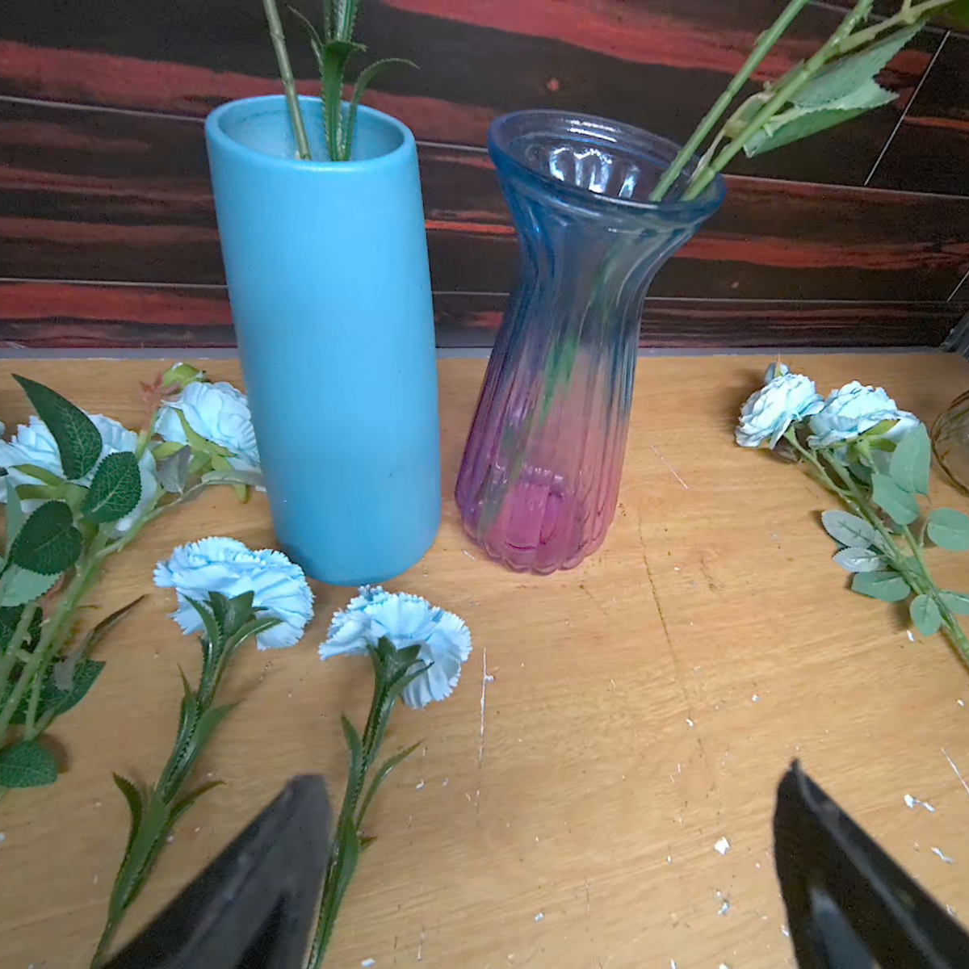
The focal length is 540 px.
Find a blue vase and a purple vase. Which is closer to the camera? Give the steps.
Blue vase: pixel (322, 233), depth ≈ 18.8 cm
Purple vase: pixel (580, 166), depth ≈ 24.9 cm
Comparison: 18.8 < 24.9
Answer: blue vase
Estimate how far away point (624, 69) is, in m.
0.378
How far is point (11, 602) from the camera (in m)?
0.251
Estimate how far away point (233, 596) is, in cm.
26.1
